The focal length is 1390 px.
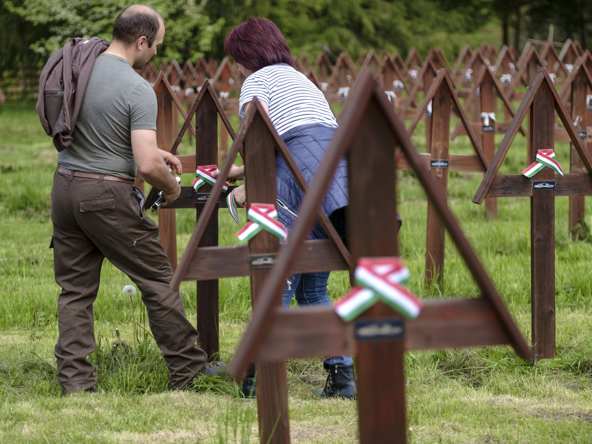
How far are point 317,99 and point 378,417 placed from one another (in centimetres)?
388

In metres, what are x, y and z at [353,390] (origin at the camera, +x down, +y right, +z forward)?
(0.80, 0.27, 6.57)

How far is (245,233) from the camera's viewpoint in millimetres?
4346

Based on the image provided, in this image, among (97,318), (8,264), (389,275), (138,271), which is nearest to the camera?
(389,275)

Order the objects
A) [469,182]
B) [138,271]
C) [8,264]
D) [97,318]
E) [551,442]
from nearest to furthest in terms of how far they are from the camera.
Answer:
[551,442] → [138,271] → [97,318] → [8,264] → [469,182]

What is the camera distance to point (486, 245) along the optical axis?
12.4 m

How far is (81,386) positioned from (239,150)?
7.12ft

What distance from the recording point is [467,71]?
85.8 feet

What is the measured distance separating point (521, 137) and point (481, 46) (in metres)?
9.96

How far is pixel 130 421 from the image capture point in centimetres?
583

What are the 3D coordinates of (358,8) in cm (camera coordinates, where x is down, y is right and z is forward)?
(-918, 270, 6006)

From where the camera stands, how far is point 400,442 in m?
2.87

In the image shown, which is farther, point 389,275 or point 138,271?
point 138,271

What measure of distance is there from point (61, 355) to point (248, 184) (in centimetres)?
259

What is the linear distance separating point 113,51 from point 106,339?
1747 millimetres

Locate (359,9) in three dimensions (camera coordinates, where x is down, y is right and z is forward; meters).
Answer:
(-9.13, 2.72, 60.06)

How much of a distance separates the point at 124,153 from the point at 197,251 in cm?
215

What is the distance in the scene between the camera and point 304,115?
252 inches

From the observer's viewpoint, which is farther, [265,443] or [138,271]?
[138,271]

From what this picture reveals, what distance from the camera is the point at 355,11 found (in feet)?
197

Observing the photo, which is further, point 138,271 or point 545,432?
point 138,271

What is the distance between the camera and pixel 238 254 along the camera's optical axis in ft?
14.8

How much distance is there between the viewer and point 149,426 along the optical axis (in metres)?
5.77
